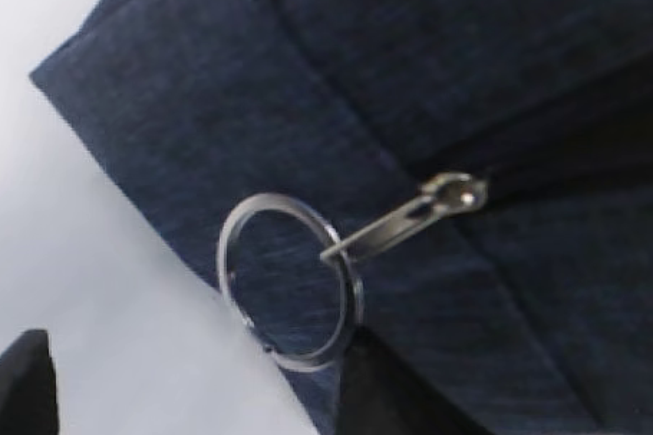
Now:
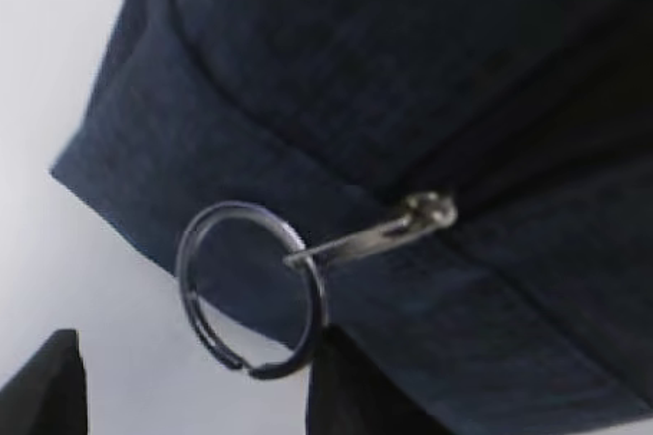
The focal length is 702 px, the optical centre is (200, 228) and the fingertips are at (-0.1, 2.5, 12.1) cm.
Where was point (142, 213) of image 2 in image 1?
[135, 135]
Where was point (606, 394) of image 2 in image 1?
[560, 406]
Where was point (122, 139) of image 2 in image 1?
[139, 52]
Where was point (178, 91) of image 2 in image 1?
[230, 11]
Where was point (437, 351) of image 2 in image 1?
[403, 335]
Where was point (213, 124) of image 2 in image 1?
[259, 54]
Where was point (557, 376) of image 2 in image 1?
[518, 381]
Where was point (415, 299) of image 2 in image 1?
[400, 279]
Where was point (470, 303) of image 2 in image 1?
[457, 293]
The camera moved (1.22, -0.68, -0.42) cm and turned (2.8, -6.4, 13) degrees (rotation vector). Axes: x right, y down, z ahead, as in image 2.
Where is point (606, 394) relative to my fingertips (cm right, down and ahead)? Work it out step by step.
In image 1: (560, 406)
Lens distortion: small
With the camera's turn undone = (560, 406) rotated by (-2.8, 6.4, -13) degrees = (708, 354)
Parallax in x = 708 - 606 = 102 px
Pixels from centre = 708 - 200 = 508 px
Depth = (focal length * move right - pixels from centre * move ahead) / parallax = (702 * 1.22 - 508 * (-0.42)) / 102 = (856.44 - (-213.36)) / 102 = 1069.8 / 102 = 10.5 cm
Right of the camera = (x - centre x) * depth / focal length = (606 - 200) * 10.5 / 702 = 6.1 cm
Down from the camera = (y - centre y) * depth / focal length = (394 - 228) * 10.5 / 702 = 2.5 cm
From the fingertips = (right, down, depth) - fingertips = (6.1, 2.5, 10.5) - (-0.1, 2.5, 12.1) = (6.2, 0.0, -1.6) cm
Between the fingers? no
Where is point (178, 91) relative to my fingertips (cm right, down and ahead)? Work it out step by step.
In image 1: (230, 11)
Lens distortion: small
With the camera's turn undone = (230, 11) rotated by (-2.8, 6.4, -13) degrees = (262, 36)
Parallax in x = 262 - 178 = 84 px
Pixels from centre = 262 - 200 = 62 px
Depth = (focal length * move right - pixels from centre * move ahead) / parallax = (702 * 1.22 - 62 * (-0.42)) / 84 = (856.44 - (-26.04)) / 84 = 882.48 / 84 = 10.5 cm
Right of the camera = (x - centre x) * depth / focal length = (178 - 200) * 10.5 / 702 = -0.3 cm
Down from the camera = (y - centre y) * depth / focal length = (91 - 228) * 10.5 / 702 = -2.0 cm
From the fingertips = (right, down, depth) - fingertips = (-0.3, -2.0, 10.5) - (-0.1, 2.5, 12.1) = (-0.2, -4.5, -1.6) cm
Between the fingers? no
